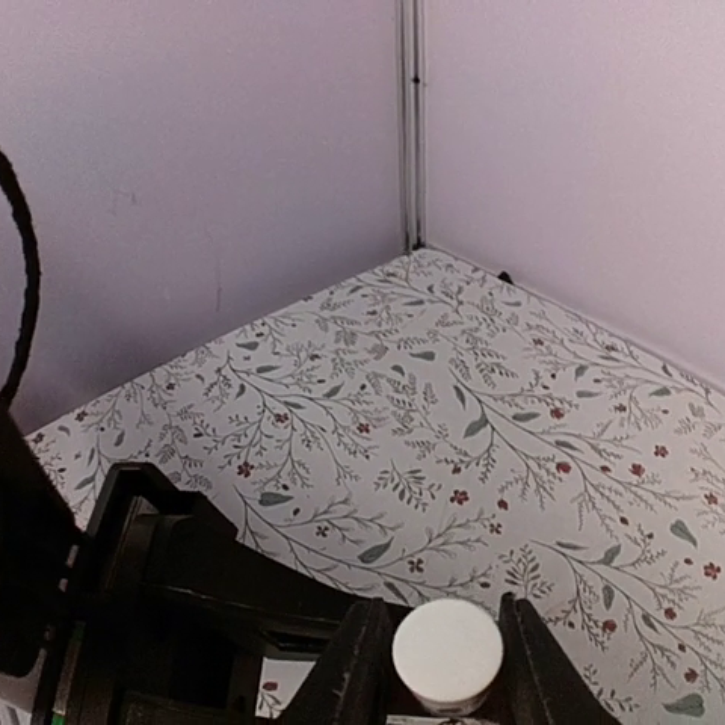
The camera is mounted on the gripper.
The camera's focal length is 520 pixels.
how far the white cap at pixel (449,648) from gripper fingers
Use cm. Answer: 3.0 cm
